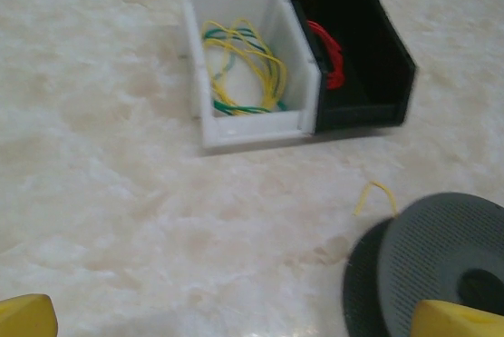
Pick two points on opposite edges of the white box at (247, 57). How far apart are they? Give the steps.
Physical span ≈ 12.5 cm
Endpoints: (190, 64), (310, 51)
Span in the image = sqrt((310 - 190)^2 + (64 - 51)^2) = 121 px
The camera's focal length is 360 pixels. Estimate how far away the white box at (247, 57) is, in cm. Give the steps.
Distance from the camera = focal length * physical span / span in the image = 360 * 12.5 / 121 = 37.2 cm
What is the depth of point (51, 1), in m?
0.436
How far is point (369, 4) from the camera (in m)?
0.432
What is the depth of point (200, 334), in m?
0.307
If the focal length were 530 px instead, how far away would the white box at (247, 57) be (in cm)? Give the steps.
Distance from the camera = focal length * physical span / span in the image = 530 * 12.5 / 121 = 54.8 cm
